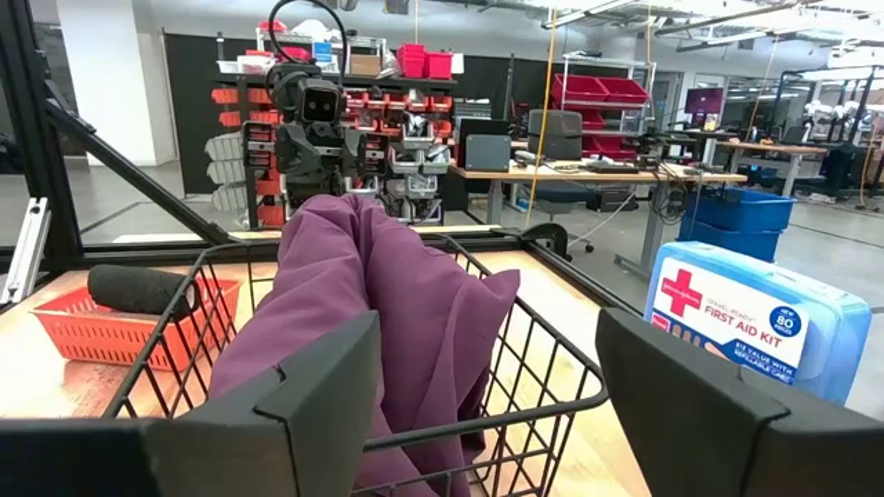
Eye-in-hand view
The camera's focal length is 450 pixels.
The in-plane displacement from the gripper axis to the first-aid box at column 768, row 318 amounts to 8.7 inches right and 3.9 inches down.
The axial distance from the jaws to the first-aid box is 7.3 inches.
